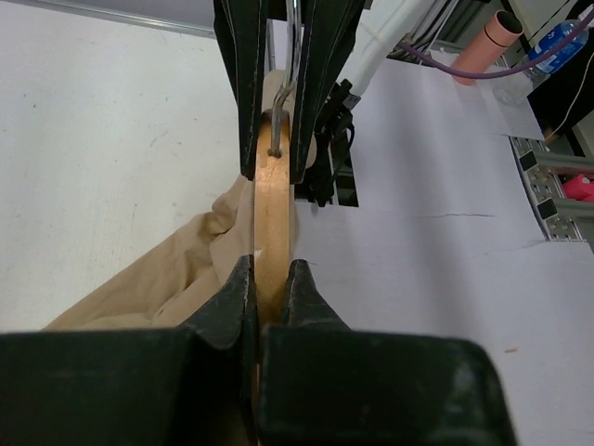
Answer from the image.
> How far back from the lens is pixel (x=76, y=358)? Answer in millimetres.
about 33 mm
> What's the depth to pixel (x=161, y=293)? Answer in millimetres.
about 427 mm
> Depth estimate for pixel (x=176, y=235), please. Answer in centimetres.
about 46.5 cm
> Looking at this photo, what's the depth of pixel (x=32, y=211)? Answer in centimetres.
about 43.7 cm
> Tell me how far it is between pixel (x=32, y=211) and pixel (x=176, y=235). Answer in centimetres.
about 17.2 cm
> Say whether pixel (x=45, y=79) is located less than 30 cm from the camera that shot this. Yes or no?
no
